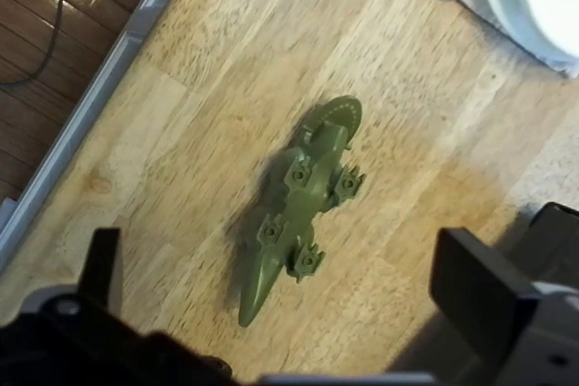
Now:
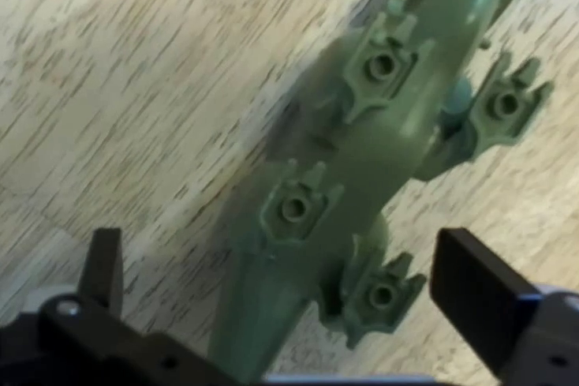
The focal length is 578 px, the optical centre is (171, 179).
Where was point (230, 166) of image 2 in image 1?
[243, 206]
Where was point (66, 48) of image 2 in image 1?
[165, 165]
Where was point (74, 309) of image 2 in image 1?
on the gripper
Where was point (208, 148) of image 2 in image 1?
[232, 199]
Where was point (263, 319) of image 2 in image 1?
[264, 275]
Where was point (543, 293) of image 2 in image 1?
on the gripper
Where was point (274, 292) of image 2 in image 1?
[267, 264]
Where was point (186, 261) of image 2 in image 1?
[226, 250]
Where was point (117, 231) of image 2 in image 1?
on the gripper
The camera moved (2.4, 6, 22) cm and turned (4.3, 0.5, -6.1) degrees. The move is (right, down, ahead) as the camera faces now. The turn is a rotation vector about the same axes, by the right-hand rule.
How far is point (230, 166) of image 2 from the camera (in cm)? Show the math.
Same point in image 1: (243, 206)
Lens distortion: small
Without the rotation = (243, 206) rotated by (-4.3, -0.5, 6.1) degrees = (233, 257)
Parallax in y = 257 - 166 = 91 px
Pixels from centre = 257 - 179 = 78 px
Depth = (focal length × move down - pixels from centre × move ahead) / parallax = (578 × 6 - 78 × 22) / 91 = (3468 - 1716) / 91 = 1752 / 91 = 19.3 cm
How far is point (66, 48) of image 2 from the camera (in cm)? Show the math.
Same point in image 1: (165, 165)
Lens distortion: small
Without the rotation = (165, 165) rotated by (-4.3, -0.5, 6.1) degrees = (159, 207)
Parallax in y = 207 - 48 = 159 px
Pixels from centre = 207 - 179 = 28 px
Depth = (focal length × move down - pixels from centre × move ahead) / parallax = (578 × 6 - 28 × 22) / 159 = (3468 - 616) / 159 = 2852 / 159 = 17.9 cm
